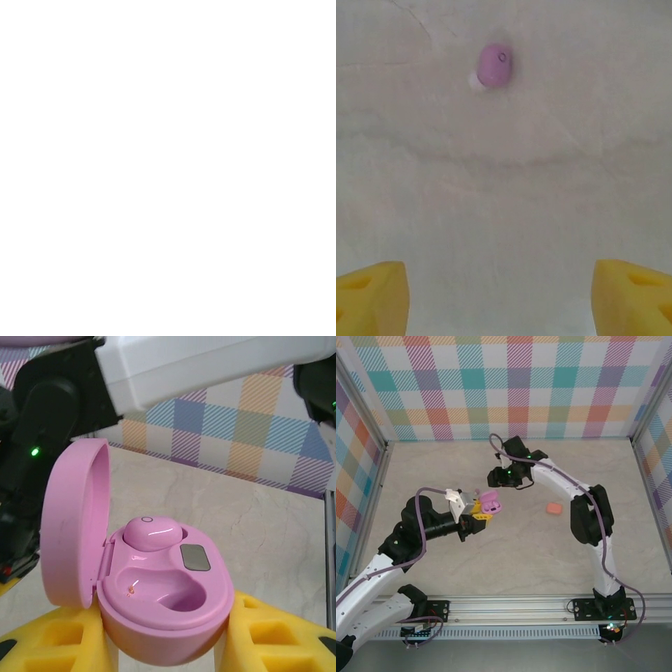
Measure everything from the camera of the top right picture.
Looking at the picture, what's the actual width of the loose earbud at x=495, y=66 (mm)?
18 millimetres.
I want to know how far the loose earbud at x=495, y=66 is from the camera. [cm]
20.2 centimetres.
